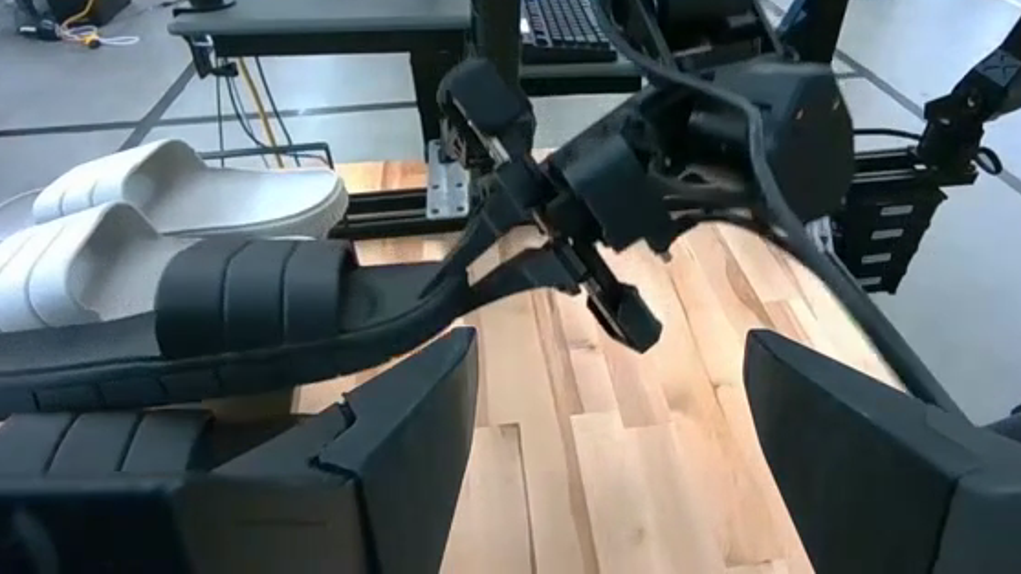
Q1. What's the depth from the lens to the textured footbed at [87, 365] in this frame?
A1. 30.0 centimeters

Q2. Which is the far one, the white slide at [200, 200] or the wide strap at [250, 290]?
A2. the white slide

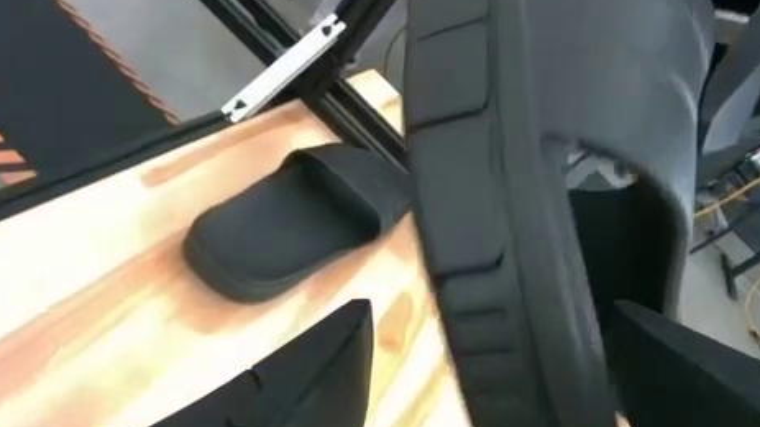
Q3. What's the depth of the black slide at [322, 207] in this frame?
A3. 49.4 centimeters

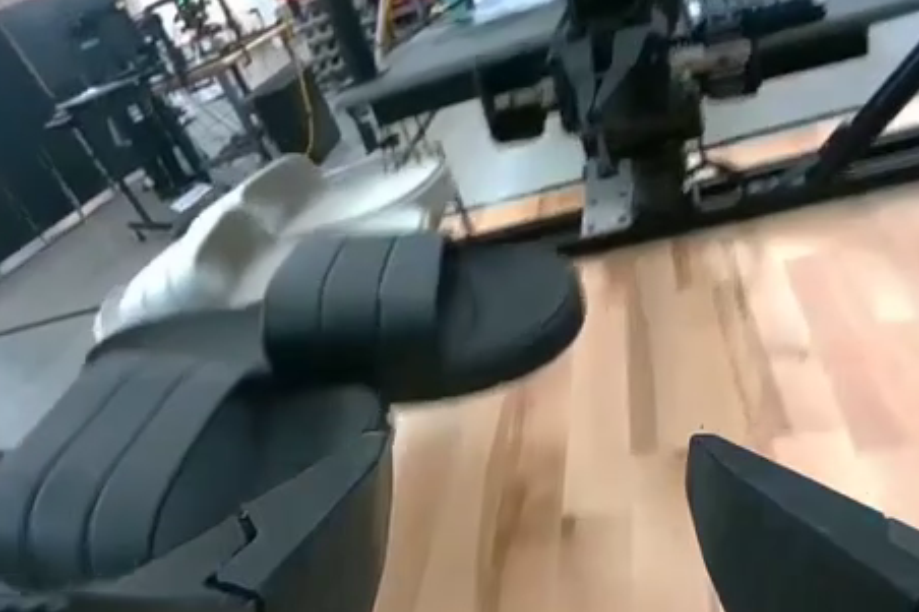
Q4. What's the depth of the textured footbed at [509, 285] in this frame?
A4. 32.7 centimeters

